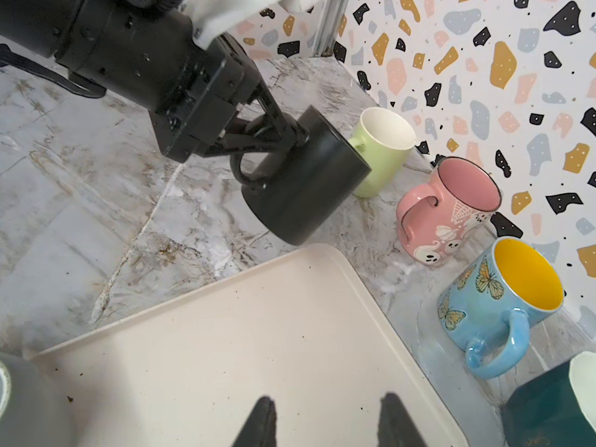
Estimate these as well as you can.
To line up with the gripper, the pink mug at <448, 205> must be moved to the left in this image.
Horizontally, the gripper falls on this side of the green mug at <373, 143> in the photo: left
